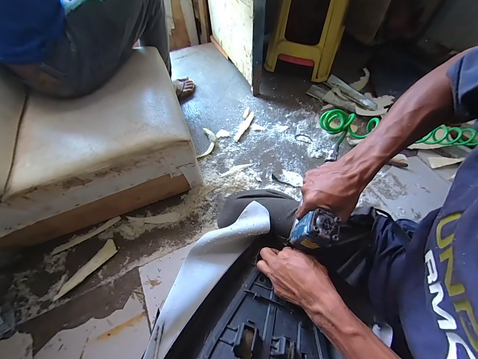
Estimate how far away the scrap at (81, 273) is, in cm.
65.3
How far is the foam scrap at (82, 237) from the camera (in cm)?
71.1
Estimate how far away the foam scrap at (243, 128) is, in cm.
95.7
